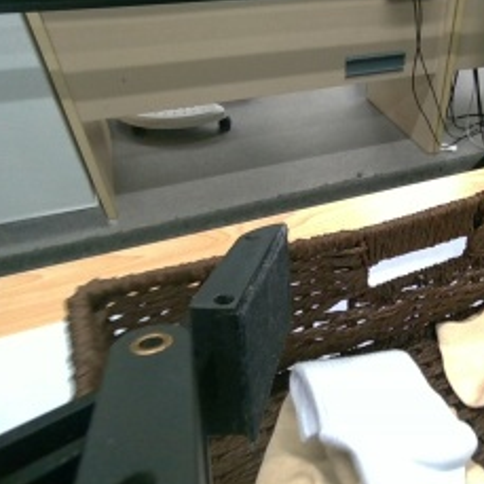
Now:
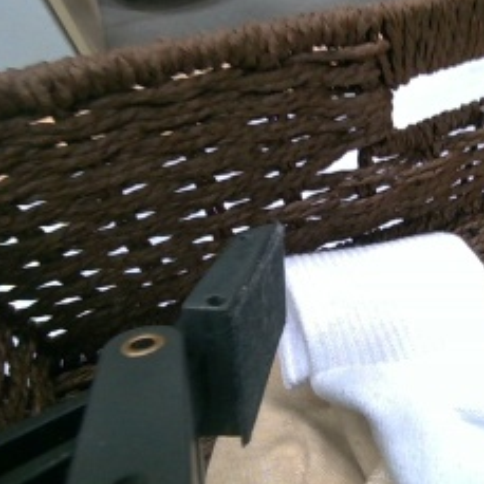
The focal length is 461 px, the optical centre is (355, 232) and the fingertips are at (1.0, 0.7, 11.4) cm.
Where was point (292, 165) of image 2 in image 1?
[310, 308]
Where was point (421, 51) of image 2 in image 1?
[384, 249]
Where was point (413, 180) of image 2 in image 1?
[379, 317]
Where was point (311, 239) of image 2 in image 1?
[315, 352]
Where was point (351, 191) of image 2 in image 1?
[343, 323]
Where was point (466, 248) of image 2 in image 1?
[413, 360]
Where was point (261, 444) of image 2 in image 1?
[285, 477]
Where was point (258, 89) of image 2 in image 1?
[298, 270]
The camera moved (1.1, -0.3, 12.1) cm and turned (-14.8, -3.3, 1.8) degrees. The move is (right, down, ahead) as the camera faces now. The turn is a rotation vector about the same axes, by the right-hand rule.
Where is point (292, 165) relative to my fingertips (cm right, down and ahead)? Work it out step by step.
Same point in image 1: (310, 308)
Lens distortion: small
Without the rotation = (310, 308) rotated by (14.8, 3.3, -1.8) degrees = (338, 189)
Shift in x = 338 - 292 = 46 px
Pixels from centre = 338 - 355 = -17 px
Depth = (focal length * move right - pixels from centre * move ahead) / shift = (461 * 1.1 - (-17) * 12.1) / 46 = (507.1 - (-205.7)) / 46 = 712.8 / 46 = 15.5 cm
Right of the camera = (x - centre x) * depth / focal length = (292 - 355) * 15.5 / 461 = -2.1 cm
Down from the camera = (y - centre y) * depth / focal length = (165 - 232) * 15.5 / 461 = -2.3 cm
Offset = (right, down, depth) - fingertips = (-2.1, -2.3, 15.5) - (1.0, 0.7, 11.4) = (-3.1, -3.0, 4.1) cm
If I closed now, would that point be between the fingertips? no
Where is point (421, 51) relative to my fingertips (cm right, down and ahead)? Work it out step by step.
Same point in image 1: (384, 249)
Lens distortion: small
Without the rotation = (384, 249) rotated by (14.8, 3.3, -1.8) degrees = (411, 127)
Shift in y = 127 - 51 = 76 px
Pixels from centre = 127 - 232 = -105 px
Depth = (focal length * move down - pixels from centre * move ahead) / shift = (461 * (-0.3) - (-105) * 12.1) / 76 = (-138.3 - (-1270.5)) / 76 = 1132.2 / 76 = 14.9 cm
Right of the camera = (x - centre x) * depth / focal length = (421 - 355) * 14.9 / 461 = 2.1 cm
Down from the camera = (y - centre y) * depth / focal length = (51 - 232) * 14.9 / 461 = -5.9 cm
Offset = (right, down, depth) - fingertips = (2.1, -5.9, 14.9) - (1.0, 0.7, 11.4) = (1.1, -6.6, 3.5) cm
If I closed now, would that point be between the fingertips? no
